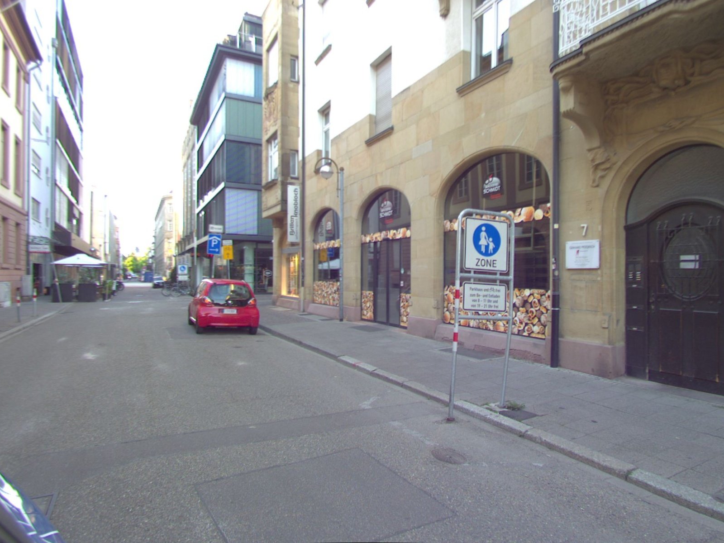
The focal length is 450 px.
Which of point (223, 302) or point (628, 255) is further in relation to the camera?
point (223, 302)

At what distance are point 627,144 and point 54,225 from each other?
38.8 m

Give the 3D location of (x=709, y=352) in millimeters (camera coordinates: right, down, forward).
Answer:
(4208, 957, 5385)

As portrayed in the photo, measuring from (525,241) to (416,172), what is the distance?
229 inches

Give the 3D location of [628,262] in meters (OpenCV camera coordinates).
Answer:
(3.74, -0.12, 6.26)

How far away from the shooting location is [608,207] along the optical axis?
20.6 feet

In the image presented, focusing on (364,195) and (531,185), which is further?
(364,195)

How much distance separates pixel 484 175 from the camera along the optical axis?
10507mm

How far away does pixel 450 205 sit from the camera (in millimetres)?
10000

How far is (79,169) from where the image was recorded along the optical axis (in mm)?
48773

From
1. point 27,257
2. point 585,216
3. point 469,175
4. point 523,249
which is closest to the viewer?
point 523,249

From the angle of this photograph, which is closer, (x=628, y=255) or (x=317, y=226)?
(x=628, y=255)

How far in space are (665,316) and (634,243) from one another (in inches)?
40.1

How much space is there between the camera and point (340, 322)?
13.7 m

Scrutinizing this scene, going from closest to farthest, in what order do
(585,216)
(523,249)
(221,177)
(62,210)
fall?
1. (523,249)
2. (585,216)
3. (221,177)
4. (62,210)

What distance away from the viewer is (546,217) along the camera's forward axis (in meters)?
7.36

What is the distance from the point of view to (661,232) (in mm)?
5881

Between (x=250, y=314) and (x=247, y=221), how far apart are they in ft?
70.6

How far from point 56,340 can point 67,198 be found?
35.1m

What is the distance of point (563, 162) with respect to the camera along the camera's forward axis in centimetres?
687

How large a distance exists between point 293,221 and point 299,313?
3.49m

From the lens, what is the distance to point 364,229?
13696 mm

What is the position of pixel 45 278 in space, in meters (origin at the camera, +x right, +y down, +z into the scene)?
(-23.04, 0.48, 33.32)
